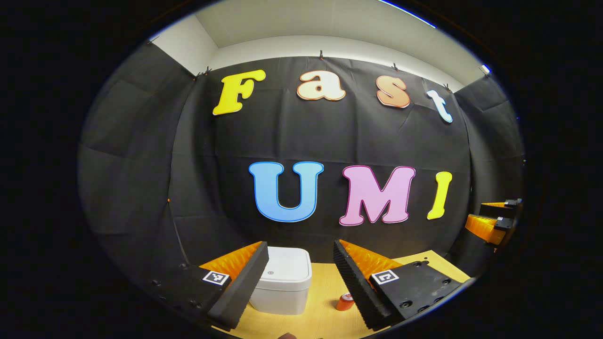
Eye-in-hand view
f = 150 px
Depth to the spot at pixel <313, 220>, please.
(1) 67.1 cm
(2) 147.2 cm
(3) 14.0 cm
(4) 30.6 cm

(1)

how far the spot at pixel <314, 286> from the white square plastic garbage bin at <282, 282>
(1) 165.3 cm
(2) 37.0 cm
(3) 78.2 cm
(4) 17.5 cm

(2)

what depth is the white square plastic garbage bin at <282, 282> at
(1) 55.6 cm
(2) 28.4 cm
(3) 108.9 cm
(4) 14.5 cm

(2)

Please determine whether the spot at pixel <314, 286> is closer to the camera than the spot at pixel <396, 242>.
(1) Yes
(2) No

(1)

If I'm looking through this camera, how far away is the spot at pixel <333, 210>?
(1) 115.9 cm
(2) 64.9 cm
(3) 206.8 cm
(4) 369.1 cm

(2)

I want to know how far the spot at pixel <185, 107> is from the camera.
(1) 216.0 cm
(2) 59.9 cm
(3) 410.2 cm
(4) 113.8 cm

(2)

